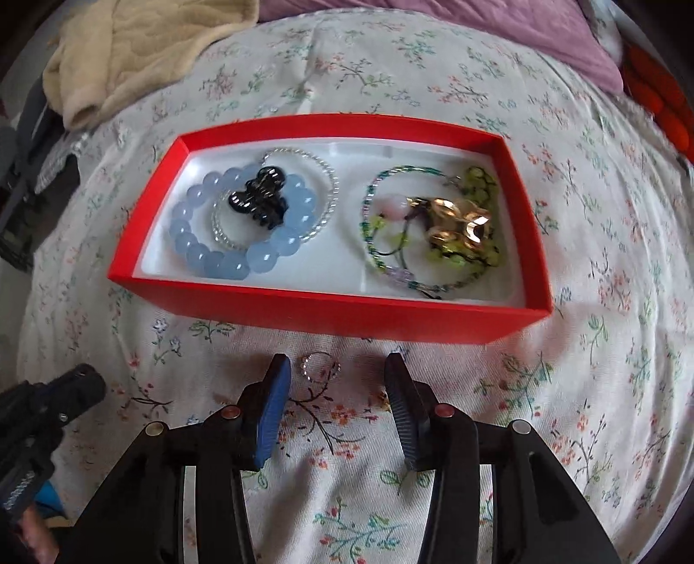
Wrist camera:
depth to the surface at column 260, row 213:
10.5 cm.
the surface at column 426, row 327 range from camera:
10.2 cm.
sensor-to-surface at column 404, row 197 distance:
11.5 cm.
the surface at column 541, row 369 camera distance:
11.0 cm.
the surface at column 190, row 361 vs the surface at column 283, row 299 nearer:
The surface at column 283, row 299.
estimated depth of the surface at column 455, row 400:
11.7 cm.
